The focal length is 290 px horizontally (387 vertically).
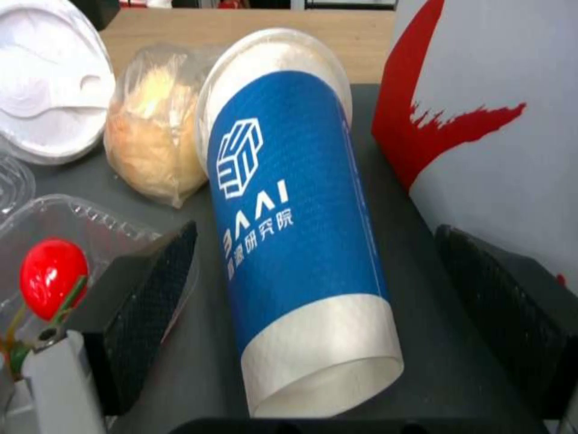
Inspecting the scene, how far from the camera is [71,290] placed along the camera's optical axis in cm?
13.8

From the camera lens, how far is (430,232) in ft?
0.638

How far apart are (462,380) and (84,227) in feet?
0.670

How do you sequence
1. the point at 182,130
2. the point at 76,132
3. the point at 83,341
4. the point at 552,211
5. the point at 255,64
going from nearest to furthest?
1. the point at 83,341
2. the point at 552,211
3. the point at 255,64
4. the point at 182,130
5. the point at 76,132

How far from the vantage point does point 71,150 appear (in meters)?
0.212

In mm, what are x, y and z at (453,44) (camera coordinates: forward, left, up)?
(142, -81, 64)

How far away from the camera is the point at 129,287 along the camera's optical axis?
0.257 ft

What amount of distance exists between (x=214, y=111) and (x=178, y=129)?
55 mm

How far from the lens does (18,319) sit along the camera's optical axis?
0.446ft

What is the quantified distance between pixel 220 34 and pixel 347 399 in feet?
1.374

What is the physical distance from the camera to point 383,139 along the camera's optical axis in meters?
0.231

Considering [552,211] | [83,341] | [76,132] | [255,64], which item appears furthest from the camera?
[76,132]

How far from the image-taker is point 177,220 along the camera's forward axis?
0.194 meters

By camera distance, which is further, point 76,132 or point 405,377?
point 76,132

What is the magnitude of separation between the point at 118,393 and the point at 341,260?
6.8cm

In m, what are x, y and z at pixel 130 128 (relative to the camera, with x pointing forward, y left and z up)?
(0.182, 0.100, 0.042)

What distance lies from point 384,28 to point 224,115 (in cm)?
43.4

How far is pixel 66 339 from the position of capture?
0.208 feet

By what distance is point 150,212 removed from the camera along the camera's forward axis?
7.81 inches

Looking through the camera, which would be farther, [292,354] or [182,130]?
[182,130]

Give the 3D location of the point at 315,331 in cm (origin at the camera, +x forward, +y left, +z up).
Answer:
(8.6, -0.8, -2.5)

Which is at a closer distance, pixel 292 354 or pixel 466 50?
pixel 292 354

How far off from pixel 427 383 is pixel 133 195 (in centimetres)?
20.2
